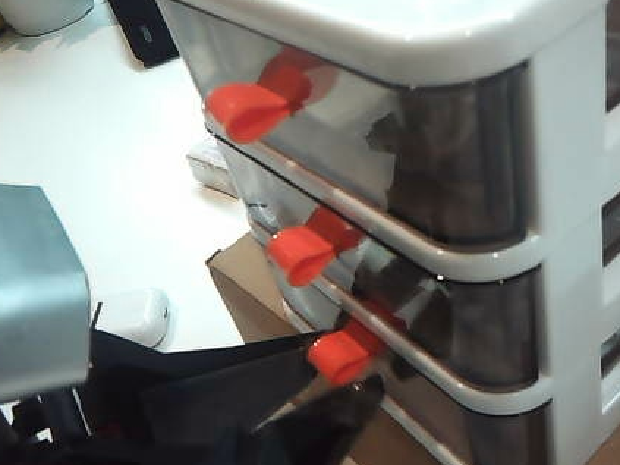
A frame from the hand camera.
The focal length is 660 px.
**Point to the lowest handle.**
<346, 354>

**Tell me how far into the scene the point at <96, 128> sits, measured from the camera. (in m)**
0.654 m.

